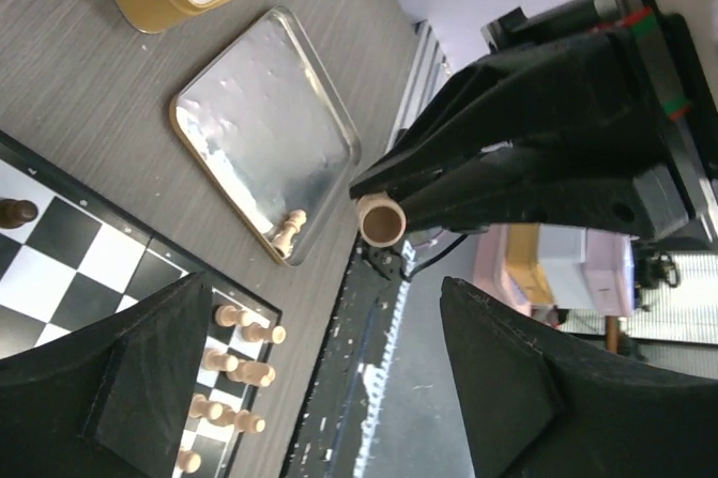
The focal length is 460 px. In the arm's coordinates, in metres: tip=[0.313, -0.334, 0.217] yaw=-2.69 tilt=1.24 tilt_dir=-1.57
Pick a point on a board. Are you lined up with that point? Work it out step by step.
Board: at (40, 277)
Spot straight below the gripper: (71, 285)
Gap right in the picture ≈ -0.017 m
Gap up in the picture ≈ 0.004 m
Picture right, in the arm's axes = (cos(yaw), sin(yaw)) = (cos(-2.69), sin(-2.69)) = (-0.900, -0.436)
Picture up, in the arm's axes = (-sin(yaw), cos(yaw)) = (0.436, -0.900)
Move = gap right · picture right + gap up · picture up = -0.017 · (-0.900, -0.436) + 0.004 · (0.436, -0.900) = (0.017, 0.004) m
Target = tip + move = (0.313, -0.334) + (0.017, 0.004) = (0.330, -0.330) m
Length of the move = √(0.017² + 0.004²) = 0.017 m
Lined up (within 0.02 m)? 0.017 < 0.02, so yes
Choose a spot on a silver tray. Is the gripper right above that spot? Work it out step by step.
Silver tray: at (260, 120)
Spot straight below the gripper: (71, 285)
Gap right in the picture ≈ 0.153 m
Gap up in the picture ≈ 0.147 m
Picture right, in the arm's axes = (cos(yaw), sin(yaw)) = (cos(-2.69), sin(-2.69)) = (-0.900, -0.436)
Picture up, in the arm's axes = (-sin(yaw), cos(yaw)) = (0.436, -0.900)
Move = gap right · picture right + gap up · picture up = 0.153 · (-0.900, -0.436) + 0.147 · (0.436, -0.900) = (-0.074, -0.199) m
Target = tip + move = (0.313, -0.334) + (-0.074, -0.199) = (0.239, -0.533) m
Length of the move = √((-0.074)² + (-0.199)²) = 0.212 m
Lined up (within 0.02 m)? 0.212 ≥ 0.02, so no
